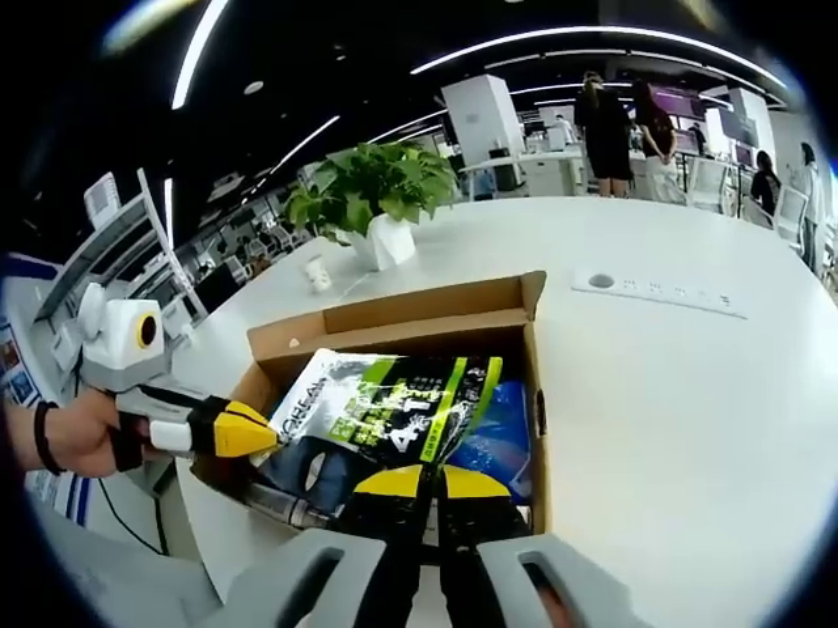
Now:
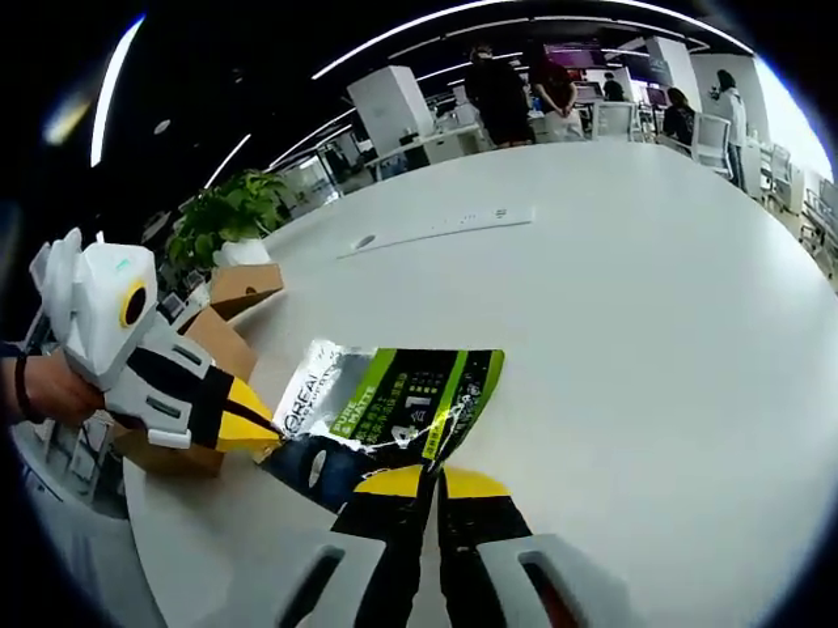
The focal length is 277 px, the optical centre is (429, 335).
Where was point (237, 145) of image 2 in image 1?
[324, 125]
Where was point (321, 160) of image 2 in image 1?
hidden
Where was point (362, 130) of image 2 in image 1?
[451, 134]
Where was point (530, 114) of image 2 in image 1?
[631, 153]
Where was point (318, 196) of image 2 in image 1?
hidden
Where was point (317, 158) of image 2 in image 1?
hidden
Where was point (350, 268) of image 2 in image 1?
[611, 310]
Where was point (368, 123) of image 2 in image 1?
[459, 128]
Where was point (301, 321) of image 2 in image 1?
[592, 365]
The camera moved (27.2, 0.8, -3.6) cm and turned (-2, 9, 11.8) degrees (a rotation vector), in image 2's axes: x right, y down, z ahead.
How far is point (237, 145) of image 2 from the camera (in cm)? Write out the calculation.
In image 1: (324, 125)
Lens distortion: too large to triangulate
Estimated depth: about 337.5 cm
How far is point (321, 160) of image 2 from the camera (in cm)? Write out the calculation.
In image 1: hidden, so can't triangulate
Estimated depth: about 475.9 cm
